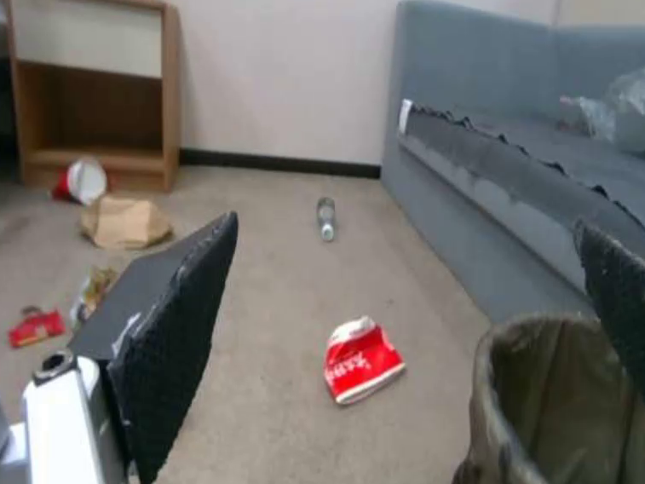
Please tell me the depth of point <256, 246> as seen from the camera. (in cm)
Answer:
107.3 centimeters
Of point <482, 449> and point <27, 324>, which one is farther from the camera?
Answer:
point <27, 324>
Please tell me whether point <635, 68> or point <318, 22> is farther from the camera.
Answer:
point <318, 22>
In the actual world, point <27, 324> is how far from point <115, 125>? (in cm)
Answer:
82.5 centimeters
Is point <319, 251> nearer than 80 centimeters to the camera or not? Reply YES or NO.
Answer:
NO
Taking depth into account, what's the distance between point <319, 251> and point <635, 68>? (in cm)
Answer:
101.6 centimeters
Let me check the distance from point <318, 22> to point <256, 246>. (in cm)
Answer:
75.5 centimeters
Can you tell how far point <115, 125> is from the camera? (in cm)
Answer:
141.5 centimeters
